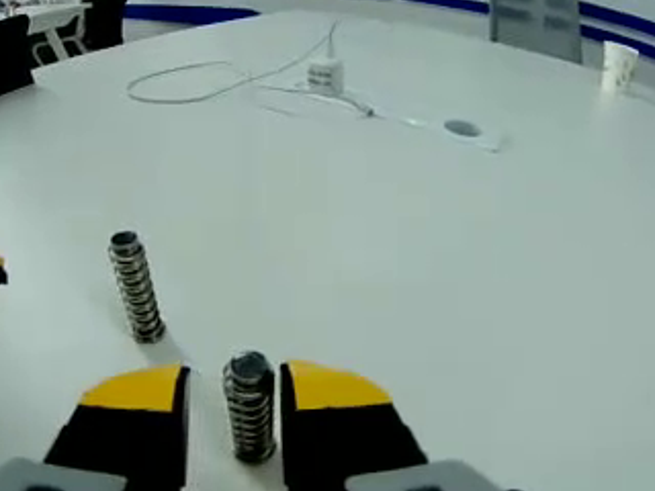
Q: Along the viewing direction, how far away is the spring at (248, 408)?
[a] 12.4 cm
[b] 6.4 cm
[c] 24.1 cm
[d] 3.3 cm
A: [a]
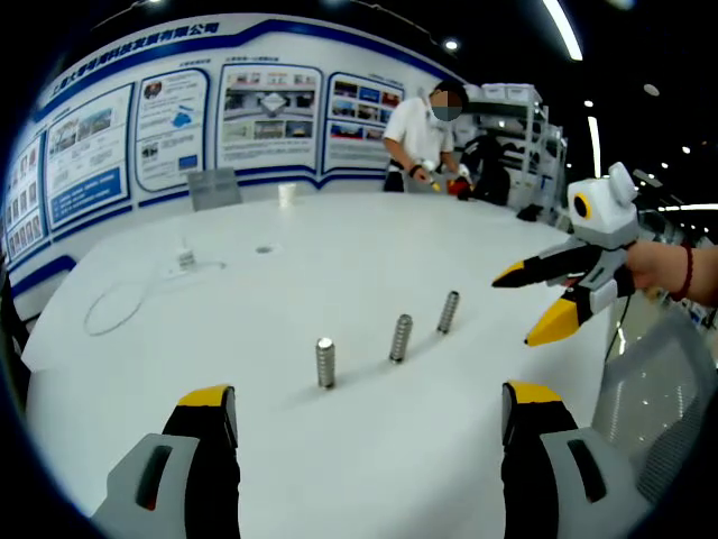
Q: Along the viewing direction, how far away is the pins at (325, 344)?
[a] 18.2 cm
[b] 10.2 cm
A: [a]
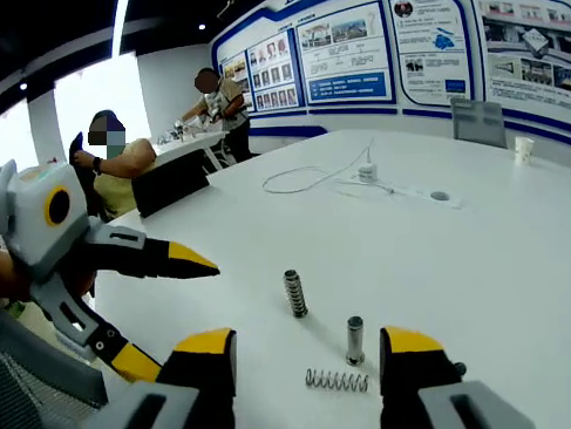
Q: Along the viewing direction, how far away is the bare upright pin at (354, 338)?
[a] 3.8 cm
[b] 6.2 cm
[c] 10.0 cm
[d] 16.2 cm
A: [d]
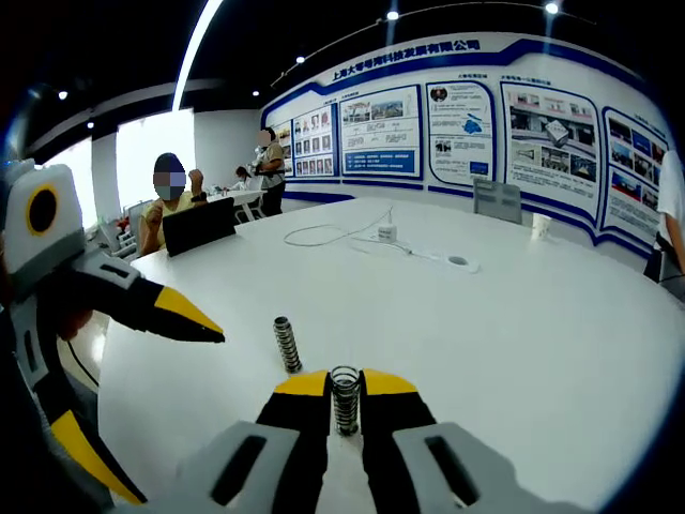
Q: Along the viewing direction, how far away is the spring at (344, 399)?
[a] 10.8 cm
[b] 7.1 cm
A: [a]
